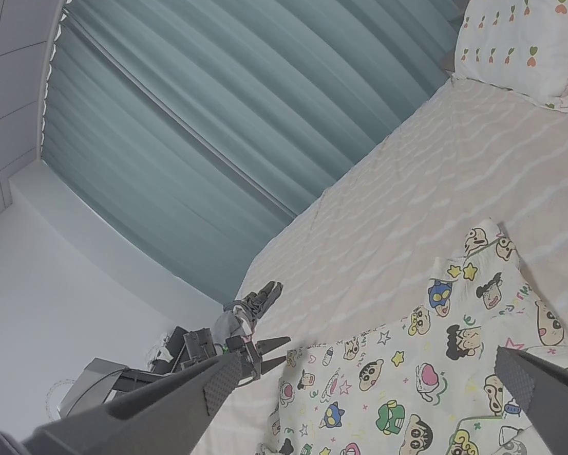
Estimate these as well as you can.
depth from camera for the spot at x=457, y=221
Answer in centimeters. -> roughly 40.1 centimeters
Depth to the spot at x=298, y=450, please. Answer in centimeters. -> roughly 38.9 centimeters
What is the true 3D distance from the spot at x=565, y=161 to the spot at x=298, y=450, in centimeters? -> roughly 65.3 centimeters
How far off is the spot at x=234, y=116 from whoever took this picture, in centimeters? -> roughly 161.1 centimeters
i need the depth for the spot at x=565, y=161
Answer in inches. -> roughly 9.5 inches
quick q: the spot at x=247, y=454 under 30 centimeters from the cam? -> no
